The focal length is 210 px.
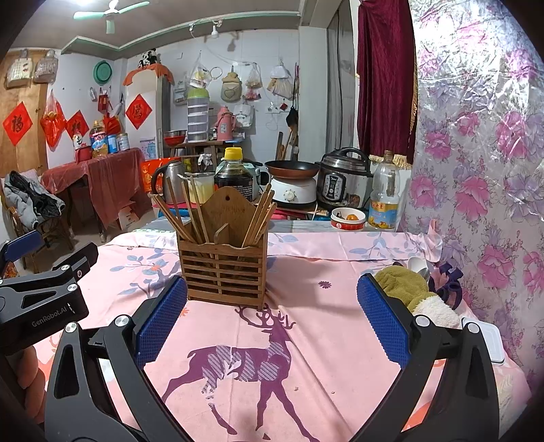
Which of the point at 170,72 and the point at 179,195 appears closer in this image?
the point at 179,195

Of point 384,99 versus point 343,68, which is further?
point 343,68

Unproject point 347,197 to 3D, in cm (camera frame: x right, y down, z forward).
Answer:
(32.9, -8.8, 87.9)

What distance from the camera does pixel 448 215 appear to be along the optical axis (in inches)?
16.81

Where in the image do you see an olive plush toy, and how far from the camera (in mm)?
(405,286), 298 mm

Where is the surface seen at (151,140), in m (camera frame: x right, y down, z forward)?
(-1.409, -0.901, 2.021)

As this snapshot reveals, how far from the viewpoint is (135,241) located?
0.554 m

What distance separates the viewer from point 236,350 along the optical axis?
0.244 metres

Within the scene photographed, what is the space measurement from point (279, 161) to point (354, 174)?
37.9 cm

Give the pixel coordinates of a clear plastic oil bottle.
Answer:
[384,195]

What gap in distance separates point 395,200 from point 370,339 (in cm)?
54.3

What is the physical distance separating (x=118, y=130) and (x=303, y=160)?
8.184ft

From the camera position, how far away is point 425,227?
548mm

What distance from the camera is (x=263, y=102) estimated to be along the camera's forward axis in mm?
2155

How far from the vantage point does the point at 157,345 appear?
0.202 ft

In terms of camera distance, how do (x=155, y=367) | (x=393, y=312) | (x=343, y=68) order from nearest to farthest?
(x=393, y=312)
(x=155, y=367)
(x=343, y=68)

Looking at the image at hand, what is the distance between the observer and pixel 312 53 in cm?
172.6

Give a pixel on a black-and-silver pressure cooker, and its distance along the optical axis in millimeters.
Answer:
[343,180], 853 millimeters

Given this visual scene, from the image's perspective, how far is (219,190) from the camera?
0.355m

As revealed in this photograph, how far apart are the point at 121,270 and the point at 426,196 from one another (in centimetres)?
88.3
